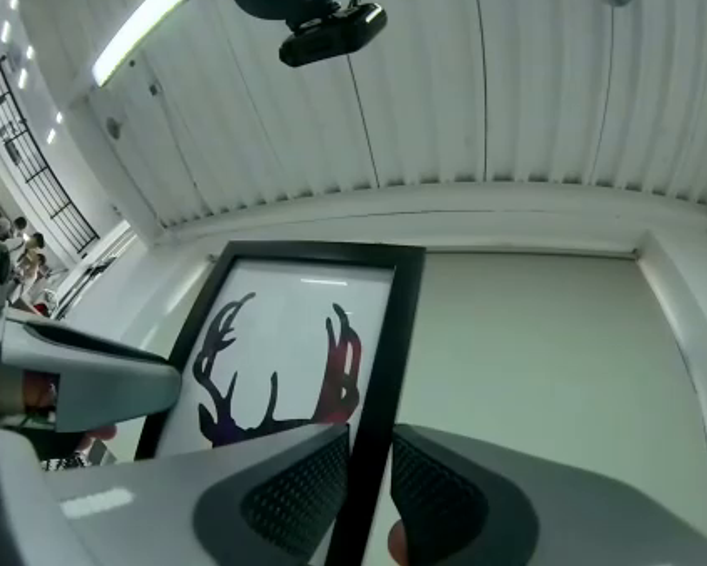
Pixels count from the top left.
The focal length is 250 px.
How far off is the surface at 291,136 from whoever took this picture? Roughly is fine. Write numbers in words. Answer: one hundred sixty-eight centimetres
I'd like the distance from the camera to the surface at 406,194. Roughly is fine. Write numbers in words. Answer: one hundred seventy-six centimetres
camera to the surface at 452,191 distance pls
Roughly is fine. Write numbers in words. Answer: one hundred sixty-four centimetres
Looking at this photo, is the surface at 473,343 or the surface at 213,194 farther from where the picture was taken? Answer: the surface at 213,194
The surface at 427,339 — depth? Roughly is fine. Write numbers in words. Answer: one hundred thirty centimetres
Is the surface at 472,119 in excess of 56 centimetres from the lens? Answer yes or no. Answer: yes
